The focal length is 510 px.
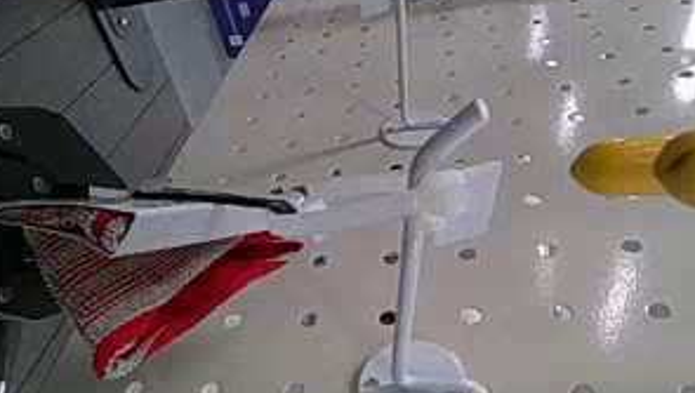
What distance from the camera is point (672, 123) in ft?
0.77

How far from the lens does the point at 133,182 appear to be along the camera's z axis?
0.69m

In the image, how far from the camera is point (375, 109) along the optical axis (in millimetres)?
289

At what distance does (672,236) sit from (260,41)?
12.57 inches

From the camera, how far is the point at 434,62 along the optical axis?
0.32 meters

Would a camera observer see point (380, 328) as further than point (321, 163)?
No

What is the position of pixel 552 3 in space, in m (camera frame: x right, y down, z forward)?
(0.140, -0.132, 0.355)

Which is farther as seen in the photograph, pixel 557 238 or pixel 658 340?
pixel 557 238

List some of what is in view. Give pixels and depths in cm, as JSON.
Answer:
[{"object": "white peg hook", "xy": [446, 140], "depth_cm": 8.9}]

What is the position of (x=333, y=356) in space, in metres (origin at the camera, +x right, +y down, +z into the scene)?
(-0.005, 0.054, 0.170)

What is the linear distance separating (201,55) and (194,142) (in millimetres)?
2519

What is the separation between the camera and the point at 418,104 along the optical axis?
0.937 ft

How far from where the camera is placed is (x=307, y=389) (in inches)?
6.38

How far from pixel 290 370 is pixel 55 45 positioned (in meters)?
0.55

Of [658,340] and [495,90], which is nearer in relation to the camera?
[658,340]

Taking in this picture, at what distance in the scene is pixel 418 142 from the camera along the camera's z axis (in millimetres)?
255

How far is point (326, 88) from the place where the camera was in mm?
320

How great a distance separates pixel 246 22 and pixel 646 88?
2648 mm
